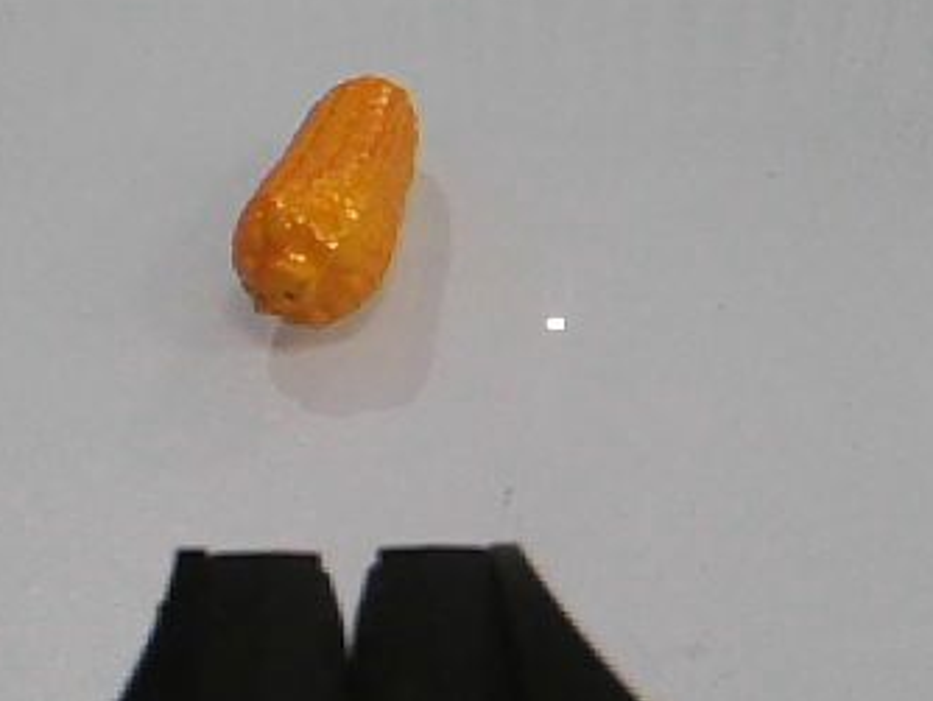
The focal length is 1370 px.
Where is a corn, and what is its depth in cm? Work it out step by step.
Position in the image: (317, 235)
Edge pixels: (278, 163), (394, 241)
Size in the image = √((394 - 278)² + (241 - 163)²) = 140 px
True size ≈ 4.4 cm
Distance = focal length × true size / size in the image = 1370 × 4.4 / 140 = 43.1 cm
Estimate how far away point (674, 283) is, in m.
0.430
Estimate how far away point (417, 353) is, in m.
0.411
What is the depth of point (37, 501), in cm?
36.9
